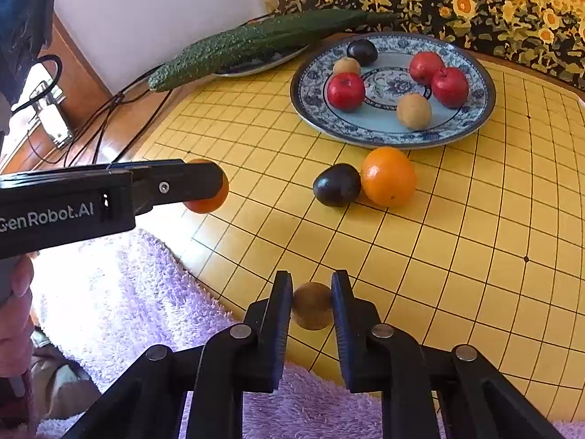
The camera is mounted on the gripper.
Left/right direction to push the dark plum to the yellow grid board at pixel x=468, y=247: right.
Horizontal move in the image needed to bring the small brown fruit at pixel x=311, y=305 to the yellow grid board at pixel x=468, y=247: right.
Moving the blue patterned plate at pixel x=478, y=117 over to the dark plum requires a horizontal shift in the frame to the left.
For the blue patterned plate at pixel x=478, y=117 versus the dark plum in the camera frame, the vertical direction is up.
